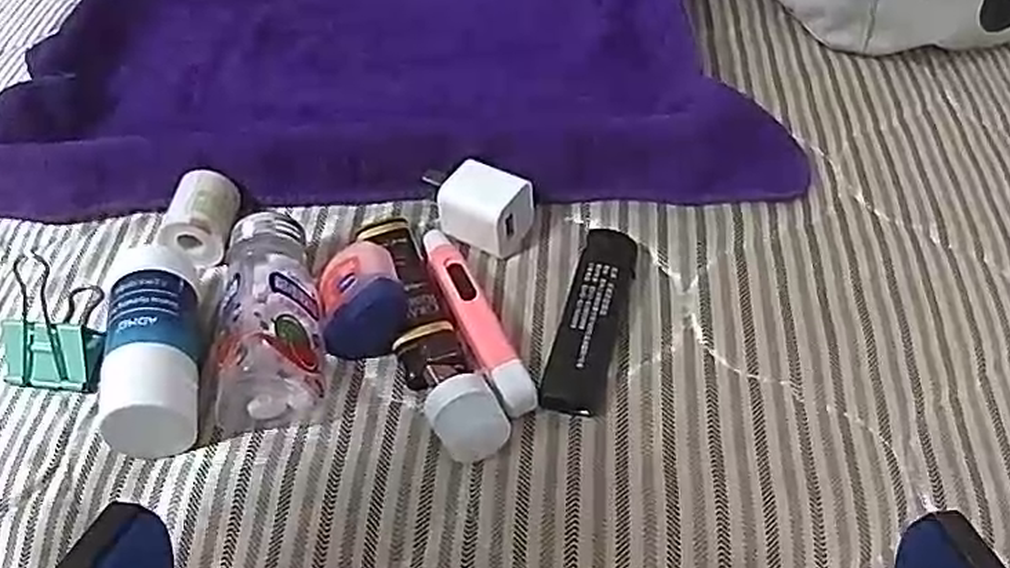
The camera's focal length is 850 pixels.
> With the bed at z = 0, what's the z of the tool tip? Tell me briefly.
I'd estimate 131 mm.
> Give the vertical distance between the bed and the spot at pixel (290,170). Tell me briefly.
It's 21 mm up.
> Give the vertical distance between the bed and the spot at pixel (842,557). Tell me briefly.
Its height is 0 mm.
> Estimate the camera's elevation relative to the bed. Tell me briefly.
The camera is at 252 mm.
